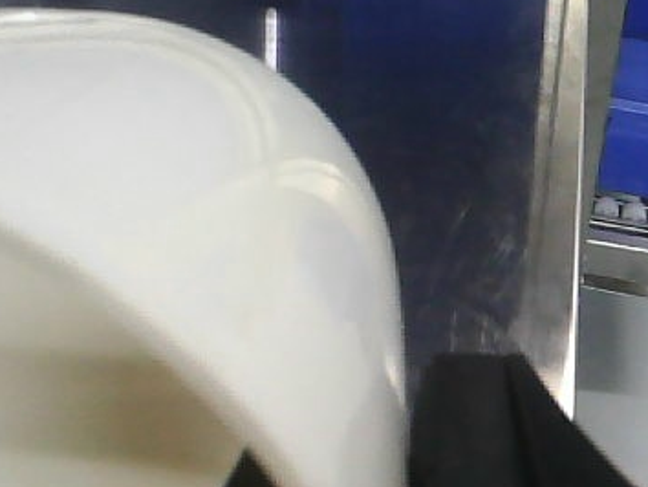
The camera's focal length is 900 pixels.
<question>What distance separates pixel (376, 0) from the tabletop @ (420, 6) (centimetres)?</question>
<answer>2.7 centimetres.</answer>
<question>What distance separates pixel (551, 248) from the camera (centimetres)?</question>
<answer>41.2 centimetres.</answer>
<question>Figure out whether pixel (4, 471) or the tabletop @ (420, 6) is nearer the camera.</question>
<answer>Pixel (4, 471).</answer>
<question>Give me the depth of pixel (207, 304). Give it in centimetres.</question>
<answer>8.8 centimetres.</answer>
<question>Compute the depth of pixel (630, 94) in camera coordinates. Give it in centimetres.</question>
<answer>118.9 centimetres.</answer>
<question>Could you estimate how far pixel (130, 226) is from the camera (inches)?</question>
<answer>3.6 inches.</answer>
